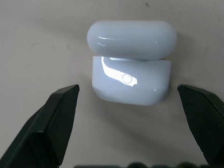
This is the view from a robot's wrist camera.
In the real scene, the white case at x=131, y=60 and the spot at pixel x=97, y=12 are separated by 4 centimetres, point to point.
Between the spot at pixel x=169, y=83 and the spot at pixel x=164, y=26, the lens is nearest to the spot at pixel x=164, y=26.
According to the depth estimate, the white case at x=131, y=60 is 9 centimetres from the camera.
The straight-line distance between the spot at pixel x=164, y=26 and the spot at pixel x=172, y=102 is 5 centimetres.
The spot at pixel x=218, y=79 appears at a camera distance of 9 centimetres.
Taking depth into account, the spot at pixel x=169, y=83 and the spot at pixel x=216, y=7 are 5 centimetres apart.
